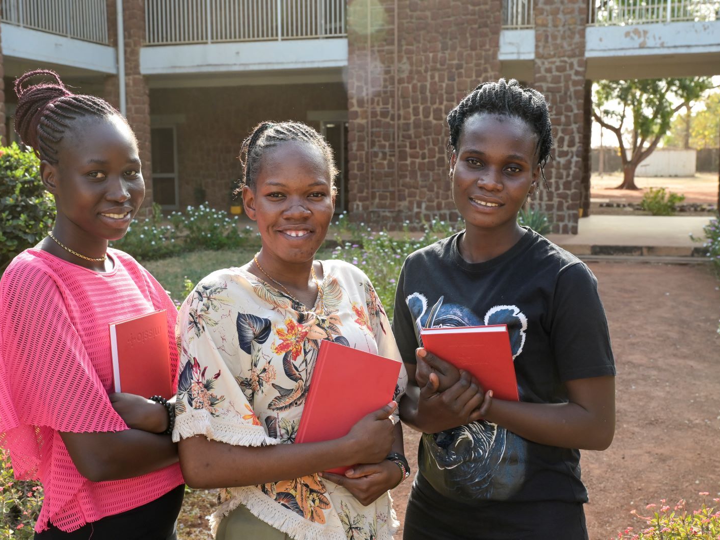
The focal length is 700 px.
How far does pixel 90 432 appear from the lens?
55.1 inches

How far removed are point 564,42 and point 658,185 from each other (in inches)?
1015

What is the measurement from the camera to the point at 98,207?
1.58m

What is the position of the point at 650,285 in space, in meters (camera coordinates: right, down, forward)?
(3.70, 0.20, 8.90)

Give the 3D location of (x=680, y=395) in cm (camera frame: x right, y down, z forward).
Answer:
(232, 91, 506)

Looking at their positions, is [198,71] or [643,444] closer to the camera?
[643,444]

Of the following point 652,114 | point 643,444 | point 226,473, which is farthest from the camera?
point 652,114

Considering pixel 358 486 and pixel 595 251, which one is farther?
pixel 595 251

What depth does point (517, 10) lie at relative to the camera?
41.6ft

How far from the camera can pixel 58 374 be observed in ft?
4.58

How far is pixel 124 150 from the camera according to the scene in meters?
1.61

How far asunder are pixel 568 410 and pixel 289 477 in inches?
25.1

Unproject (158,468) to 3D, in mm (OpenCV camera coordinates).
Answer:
(-434, 429, 1498)

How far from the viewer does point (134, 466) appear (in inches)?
56.8

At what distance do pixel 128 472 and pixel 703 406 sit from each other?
447cm

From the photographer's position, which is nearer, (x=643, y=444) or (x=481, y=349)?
(x=481, y=349)

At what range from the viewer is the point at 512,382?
1.55 meters

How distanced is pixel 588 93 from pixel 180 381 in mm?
16409

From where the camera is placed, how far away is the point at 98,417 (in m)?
1.40

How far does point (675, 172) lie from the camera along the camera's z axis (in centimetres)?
4251

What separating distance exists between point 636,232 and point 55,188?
43.7ft

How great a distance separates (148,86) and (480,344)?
13.7 meters

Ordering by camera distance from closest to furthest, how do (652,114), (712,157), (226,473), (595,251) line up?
(226,473)
(595,251)
(652,114)
(712,157)
